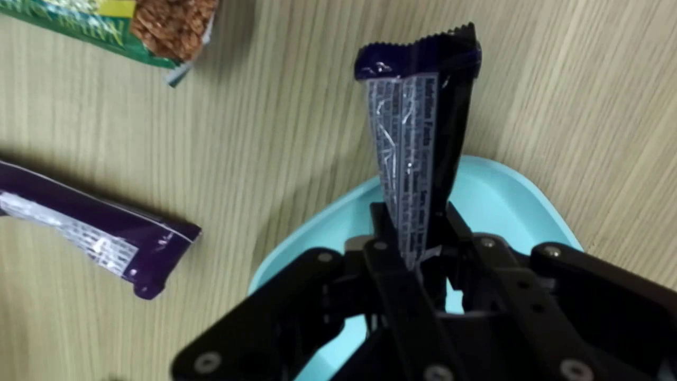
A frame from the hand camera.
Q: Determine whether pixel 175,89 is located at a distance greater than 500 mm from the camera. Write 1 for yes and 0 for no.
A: 0
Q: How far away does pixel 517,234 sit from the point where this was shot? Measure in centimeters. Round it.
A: Around 23 cm.
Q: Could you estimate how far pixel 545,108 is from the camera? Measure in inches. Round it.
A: Its depth is about 8 in.
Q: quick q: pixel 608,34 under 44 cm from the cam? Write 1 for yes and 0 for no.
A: 1
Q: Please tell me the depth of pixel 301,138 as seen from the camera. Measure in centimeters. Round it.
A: About 22 cm.
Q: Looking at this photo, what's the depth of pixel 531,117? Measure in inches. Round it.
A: 8 in.
